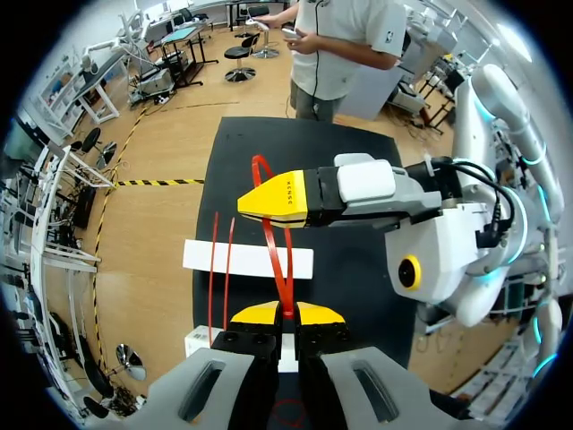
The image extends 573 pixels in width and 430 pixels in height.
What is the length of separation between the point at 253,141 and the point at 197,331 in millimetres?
580

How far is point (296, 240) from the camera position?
50.7 centimetres

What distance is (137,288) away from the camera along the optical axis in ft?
3.450

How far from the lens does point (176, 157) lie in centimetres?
135.7

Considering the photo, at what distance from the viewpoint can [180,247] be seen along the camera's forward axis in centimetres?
118.1

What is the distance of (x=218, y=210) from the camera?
0.503m

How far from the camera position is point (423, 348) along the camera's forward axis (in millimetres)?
1165

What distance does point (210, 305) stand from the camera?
16.57 inches

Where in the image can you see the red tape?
(279, 270)

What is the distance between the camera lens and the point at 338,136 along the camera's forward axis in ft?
2.025

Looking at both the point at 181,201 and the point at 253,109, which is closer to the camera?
the point at 181,201

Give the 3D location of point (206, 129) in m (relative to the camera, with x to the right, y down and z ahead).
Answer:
(-0.765, -0.835, 1.454)

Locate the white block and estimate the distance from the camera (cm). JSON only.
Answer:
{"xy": [252, 260], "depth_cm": 37.5}

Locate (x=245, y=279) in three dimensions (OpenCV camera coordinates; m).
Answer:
(-0.116, 0.148, 0.464)

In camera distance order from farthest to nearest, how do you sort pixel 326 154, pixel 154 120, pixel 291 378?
pixel 154 120
pixel 326 154
pixel 291 378

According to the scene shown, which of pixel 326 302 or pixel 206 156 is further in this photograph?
pixel 206 156

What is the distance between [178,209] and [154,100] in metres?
1.578

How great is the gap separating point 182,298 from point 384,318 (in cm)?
123.7

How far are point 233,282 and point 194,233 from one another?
92.9 cm
